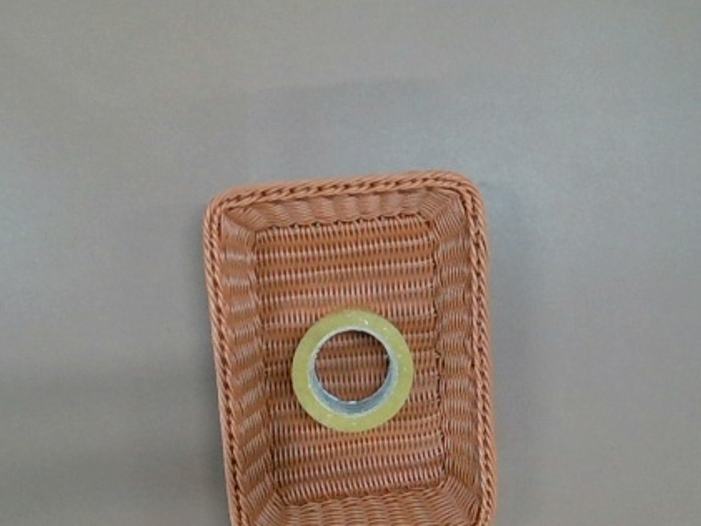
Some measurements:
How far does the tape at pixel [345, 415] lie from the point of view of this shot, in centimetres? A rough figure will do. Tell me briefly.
Measured from the camera, the tape at pixel [345, 415] is 59 centimetres away.
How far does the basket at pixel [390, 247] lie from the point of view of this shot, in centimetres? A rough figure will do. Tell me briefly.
Measured from the camera, the basket at pixel [390, 247] is 62 centimetres away.
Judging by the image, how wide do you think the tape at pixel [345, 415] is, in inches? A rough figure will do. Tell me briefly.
The physical width of the tape at pixel [345, 415] comes out to 4 inches.
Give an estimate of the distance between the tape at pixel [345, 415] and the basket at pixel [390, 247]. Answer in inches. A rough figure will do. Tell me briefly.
The tape at pixel [345, 415] and the basket at pixel [390, 247] are 7 inches apart.
